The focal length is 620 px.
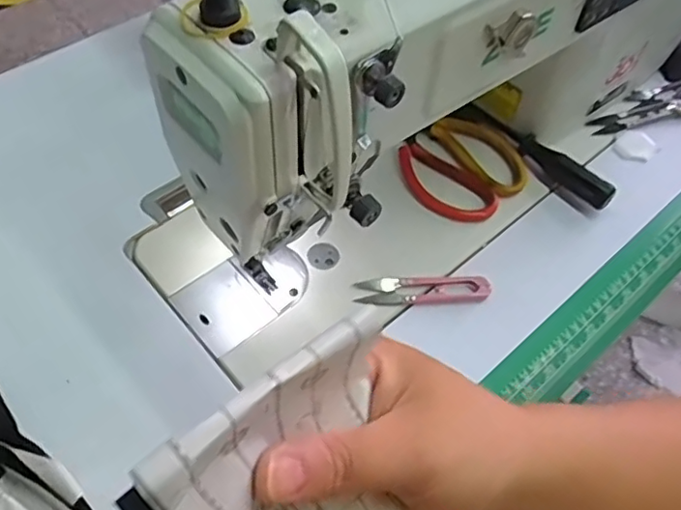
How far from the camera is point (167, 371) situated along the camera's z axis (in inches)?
16.58

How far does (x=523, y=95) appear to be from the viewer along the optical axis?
51.8 cm

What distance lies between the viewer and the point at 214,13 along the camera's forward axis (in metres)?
0.28

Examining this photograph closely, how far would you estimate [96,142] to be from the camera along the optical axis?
1.758 ft

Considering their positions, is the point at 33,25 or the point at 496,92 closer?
the point at 496,92

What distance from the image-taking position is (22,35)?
1.79 m

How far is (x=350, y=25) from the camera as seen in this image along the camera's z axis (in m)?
0.30

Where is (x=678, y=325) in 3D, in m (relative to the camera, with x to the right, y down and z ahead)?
(0.740, 0.154, 1.350)

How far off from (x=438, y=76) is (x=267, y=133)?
116 mm

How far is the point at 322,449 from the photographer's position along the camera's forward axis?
19.4cm

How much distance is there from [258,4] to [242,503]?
22.9 centimetres

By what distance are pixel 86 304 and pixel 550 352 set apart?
341 mm

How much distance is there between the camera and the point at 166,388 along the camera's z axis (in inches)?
16.30

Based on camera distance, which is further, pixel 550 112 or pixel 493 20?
pixel 550 112

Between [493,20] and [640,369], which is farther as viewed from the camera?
[640,369]

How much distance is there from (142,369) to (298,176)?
187 millimetres

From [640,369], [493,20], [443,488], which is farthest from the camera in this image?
[640,369]

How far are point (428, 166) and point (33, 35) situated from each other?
5.554ft

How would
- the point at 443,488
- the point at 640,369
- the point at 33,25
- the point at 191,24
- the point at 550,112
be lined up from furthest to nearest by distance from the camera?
1. the point at 33,25
2. the point at 640,369
3. the point at 550,112
4. the point at 191,24
5. the point at 443,488

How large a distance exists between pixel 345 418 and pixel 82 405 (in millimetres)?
264

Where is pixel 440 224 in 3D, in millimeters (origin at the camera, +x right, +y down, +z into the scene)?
(82, -25, 508)

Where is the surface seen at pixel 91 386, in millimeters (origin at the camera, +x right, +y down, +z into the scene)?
(-167, 88, 418)

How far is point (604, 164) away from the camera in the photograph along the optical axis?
0.59 metres
